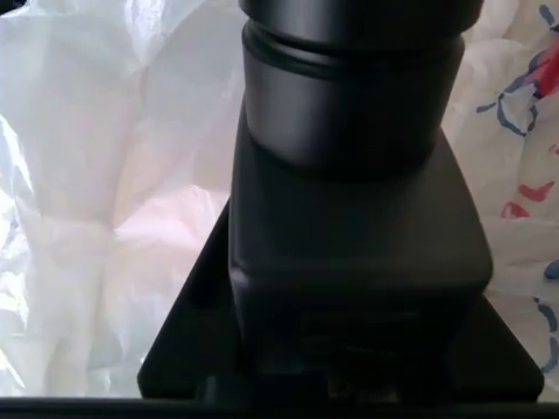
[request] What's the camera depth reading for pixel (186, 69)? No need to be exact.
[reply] About 15cm.
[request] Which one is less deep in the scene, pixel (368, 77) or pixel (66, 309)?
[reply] Pixel (368, 77).
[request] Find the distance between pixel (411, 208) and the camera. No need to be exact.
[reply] About 6cm.
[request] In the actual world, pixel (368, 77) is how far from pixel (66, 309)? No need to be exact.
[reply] About 16cm.
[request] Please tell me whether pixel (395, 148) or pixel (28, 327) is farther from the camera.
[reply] Pixel (28, 327).
